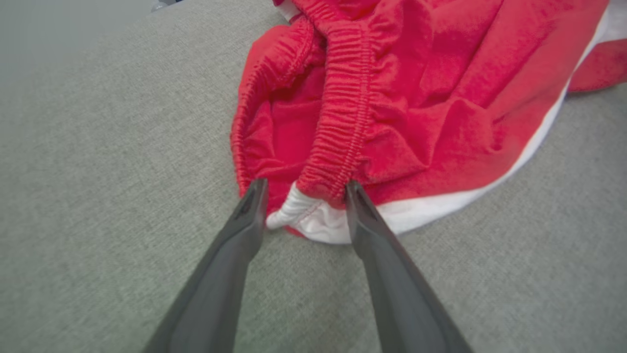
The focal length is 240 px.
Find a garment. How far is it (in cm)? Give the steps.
Position in the image: (403, 91)
Edges: (233, 121), (551, 121)
Size in pixels = 551 - 233 = 318 px
True size ≈ 15.7 cm
Distance = focal length × true size / size in pixels = 240 × 15.7 / 318 = 11.8 cm
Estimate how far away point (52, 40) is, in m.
0.363
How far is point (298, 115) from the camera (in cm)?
13.1
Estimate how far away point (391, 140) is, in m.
0.100
